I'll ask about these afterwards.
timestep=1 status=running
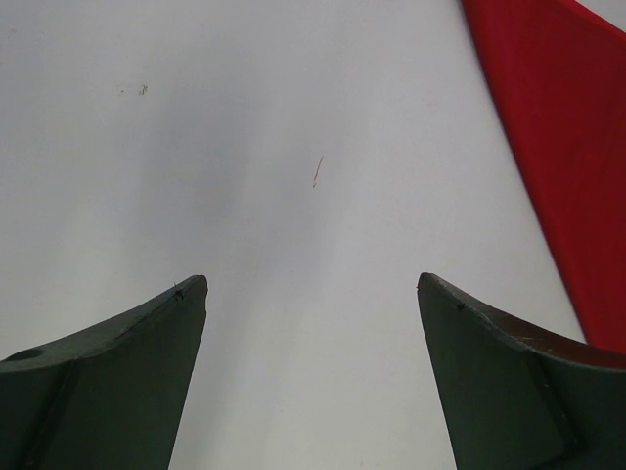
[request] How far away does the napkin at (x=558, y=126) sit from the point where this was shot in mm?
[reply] 347 millimetres
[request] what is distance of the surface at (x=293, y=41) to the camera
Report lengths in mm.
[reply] 298 millimetres
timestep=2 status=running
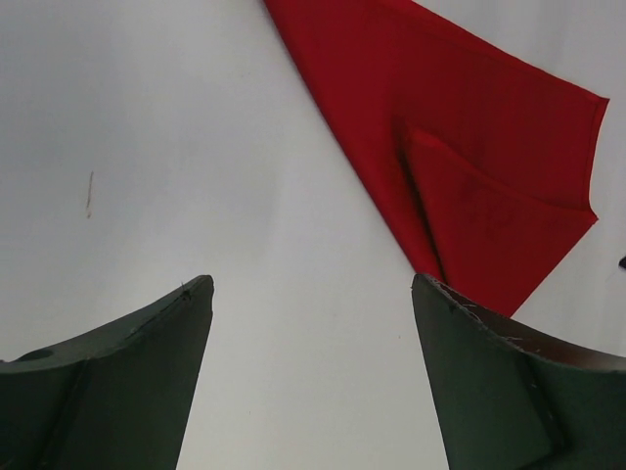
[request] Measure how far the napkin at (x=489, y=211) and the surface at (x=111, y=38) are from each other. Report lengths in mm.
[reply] 333 millimetres
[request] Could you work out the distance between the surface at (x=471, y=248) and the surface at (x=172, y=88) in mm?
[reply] 288 millimetres
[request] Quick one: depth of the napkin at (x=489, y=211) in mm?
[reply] 368 millimetres
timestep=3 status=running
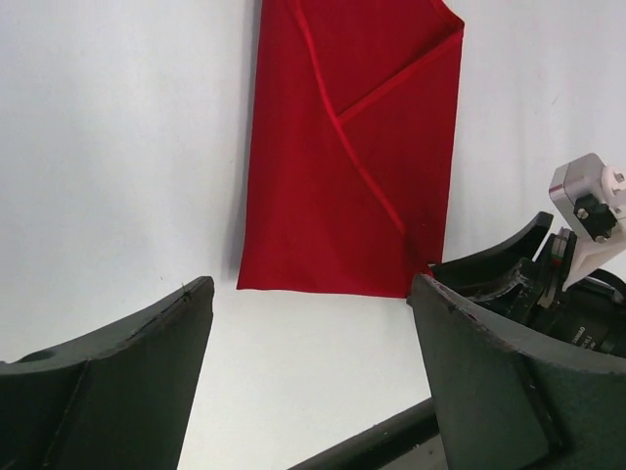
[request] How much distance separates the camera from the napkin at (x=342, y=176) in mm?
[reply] 316 millimetres
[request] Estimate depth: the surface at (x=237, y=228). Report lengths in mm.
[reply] 279 millimetres
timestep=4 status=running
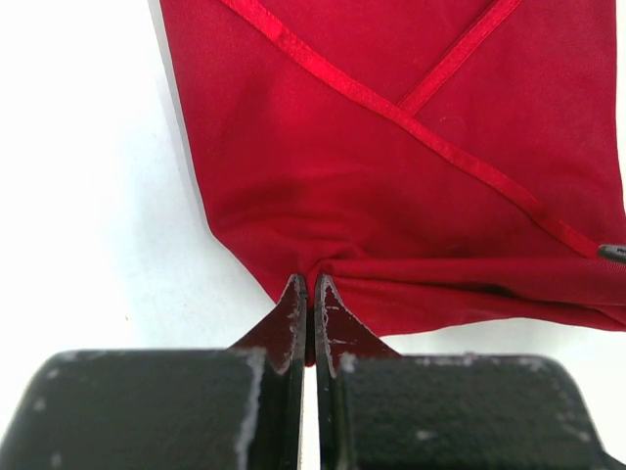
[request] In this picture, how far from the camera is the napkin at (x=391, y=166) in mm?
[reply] 180 millimetres
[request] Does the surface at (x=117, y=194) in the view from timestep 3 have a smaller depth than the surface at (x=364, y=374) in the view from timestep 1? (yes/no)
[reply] Yes
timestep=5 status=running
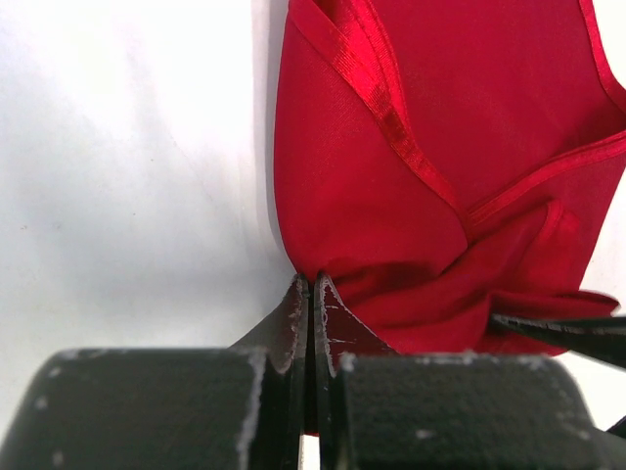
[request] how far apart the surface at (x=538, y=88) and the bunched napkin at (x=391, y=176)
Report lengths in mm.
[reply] 96 millimetres
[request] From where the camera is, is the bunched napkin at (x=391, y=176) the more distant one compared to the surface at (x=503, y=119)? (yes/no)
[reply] No
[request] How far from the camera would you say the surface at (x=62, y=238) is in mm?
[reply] 111 millimetres
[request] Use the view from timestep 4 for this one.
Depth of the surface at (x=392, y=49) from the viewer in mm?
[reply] 178 millimetres
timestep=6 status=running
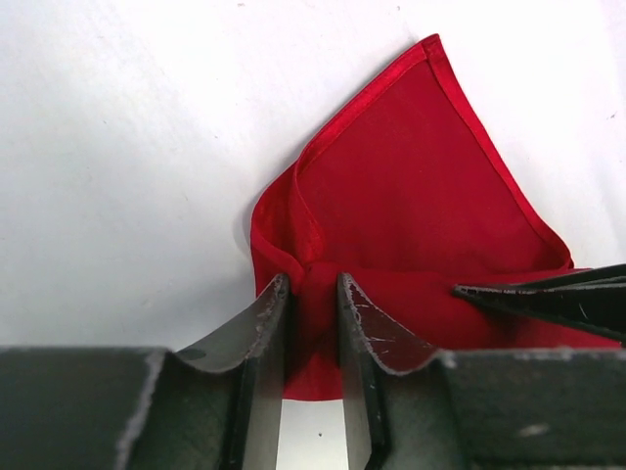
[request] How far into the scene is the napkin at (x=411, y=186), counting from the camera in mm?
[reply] 189 millimetres
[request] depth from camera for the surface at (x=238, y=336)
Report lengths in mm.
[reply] 86 millimetres
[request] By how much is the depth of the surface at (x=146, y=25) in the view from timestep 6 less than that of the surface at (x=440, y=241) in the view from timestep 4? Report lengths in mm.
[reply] 58 millimetres
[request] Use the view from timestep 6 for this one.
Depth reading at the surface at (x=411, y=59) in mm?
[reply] 192 millimetres
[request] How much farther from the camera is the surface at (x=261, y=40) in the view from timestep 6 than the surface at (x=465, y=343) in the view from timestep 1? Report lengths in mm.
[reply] 50 millimetres
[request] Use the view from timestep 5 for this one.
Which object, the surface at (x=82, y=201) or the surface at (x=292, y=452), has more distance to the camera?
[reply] The surface at (x=82, y=201)
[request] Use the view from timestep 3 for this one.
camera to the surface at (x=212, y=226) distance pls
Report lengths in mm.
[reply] 270 millimetres
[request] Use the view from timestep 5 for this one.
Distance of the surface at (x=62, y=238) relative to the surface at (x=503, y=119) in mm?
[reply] 180 millimetres
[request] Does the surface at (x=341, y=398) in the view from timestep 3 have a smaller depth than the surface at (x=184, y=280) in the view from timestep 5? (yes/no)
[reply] No
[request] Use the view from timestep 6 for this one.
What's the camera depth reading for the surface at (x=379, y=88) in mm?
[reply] 181 millimetres
